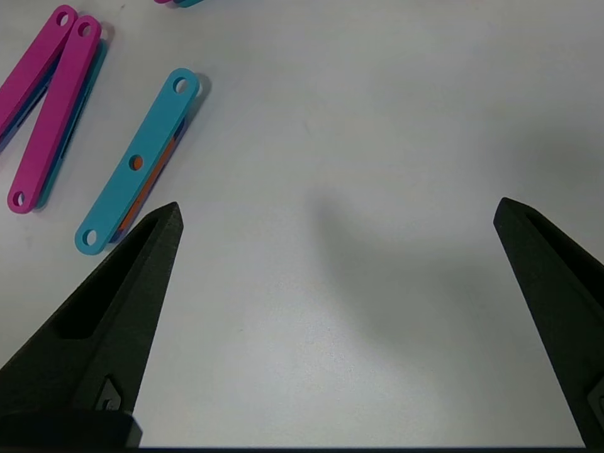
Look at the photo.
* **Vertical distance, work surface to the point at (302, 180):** 0 cm
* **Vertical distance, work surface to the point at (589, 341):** 11 cm
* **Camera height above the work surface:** 20 cm
